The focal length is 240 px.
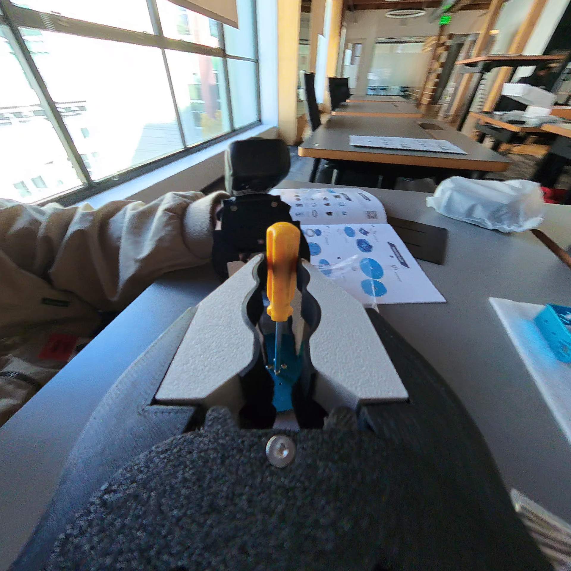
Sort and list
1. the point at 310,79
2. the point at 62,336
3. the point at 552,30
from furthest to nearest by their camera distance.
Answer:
the point at 552,30 → the point at 310,79 → the point at 62,336

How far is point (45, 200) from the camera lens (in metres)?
1.468

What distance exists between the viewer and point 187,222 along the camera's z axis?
1.075ft

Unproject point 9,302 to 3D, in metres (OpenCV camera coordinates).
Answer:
(-0.370, 0.023, 0.322)

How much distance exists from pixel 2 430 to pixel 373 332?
294 mm

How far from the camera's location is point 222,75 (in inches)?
119.37

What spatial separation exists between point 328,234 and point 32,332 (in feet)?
1.594

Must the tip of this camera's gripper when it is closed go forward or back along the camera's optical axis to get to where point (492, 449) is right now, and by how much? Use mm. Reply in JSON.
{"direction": "forward", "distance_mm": 30}

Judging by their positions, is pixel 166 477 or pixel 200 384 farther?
pixel 200 384

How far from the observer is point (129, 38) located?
1.793 meters

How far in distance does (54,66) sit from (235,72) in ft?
8.595

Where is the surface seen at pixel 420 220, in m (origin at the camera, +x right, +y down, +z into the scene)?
(0.270, -0.131, 0.480)

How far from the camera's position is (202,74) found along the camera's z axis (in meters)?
2.690

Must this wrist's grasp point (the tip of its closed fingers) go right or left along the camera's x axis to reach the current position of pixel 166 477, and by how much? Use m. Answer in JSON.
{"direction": "left", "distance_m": 0.022}

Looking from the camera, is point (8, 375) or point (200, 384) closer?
point (200, 384)

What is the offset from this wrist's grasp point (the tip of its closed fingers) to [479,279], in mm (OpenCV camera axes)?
(274, 7, 186)

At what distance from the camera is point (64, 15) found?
1.406 meters

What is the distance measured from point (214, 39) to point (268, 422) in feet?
13.027

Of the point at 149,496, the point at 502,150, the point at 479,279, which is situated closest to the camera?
the point at 149,496

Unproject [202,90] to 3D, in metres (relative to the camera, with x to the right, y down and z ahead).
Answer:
(-0.949, -2.230, 2.744)

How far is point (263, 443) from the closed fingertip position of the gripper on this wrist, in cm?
11.3

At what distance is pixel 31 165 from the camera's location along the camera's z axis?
4.706 feet

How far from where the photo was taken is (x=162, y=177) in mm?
2060

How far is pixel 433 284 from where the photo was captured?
1.079 feet

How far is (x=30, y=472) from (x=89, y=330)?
0.959ft

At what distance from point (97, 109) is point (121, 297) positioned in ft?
7.005

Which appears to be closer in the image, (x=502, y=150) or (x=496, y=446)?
(x=496, y=446)
